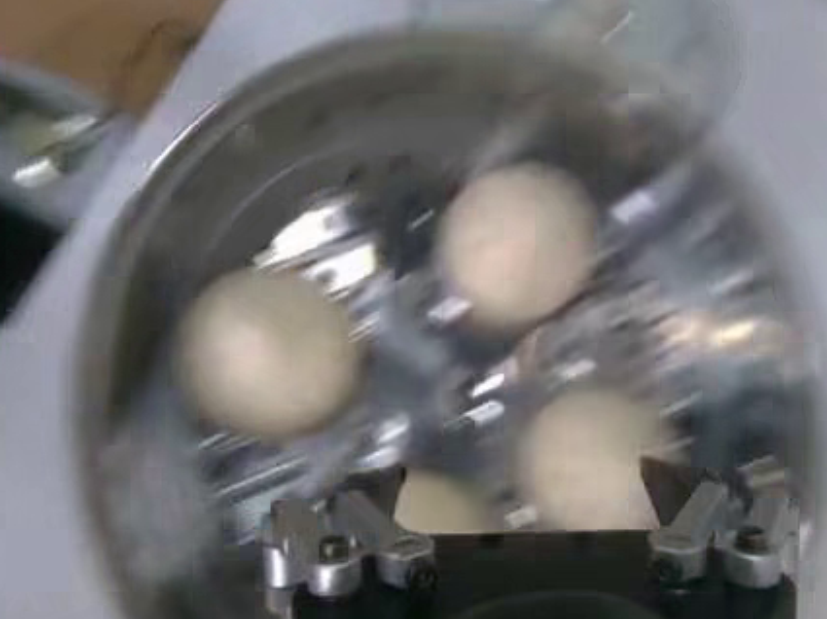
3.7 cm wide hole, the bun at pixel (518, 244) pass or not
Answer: no
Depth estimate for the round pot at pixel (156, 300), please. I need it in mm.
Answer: About 263 mm.
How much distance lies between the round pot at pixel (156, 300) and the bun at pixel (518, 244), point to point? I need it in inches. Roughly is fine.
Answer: My estimate is 6 in.
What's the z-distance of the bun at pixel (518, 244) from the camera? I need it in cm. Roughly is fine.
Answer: The camera is 29 cm from the bun at pixel (518, 244).
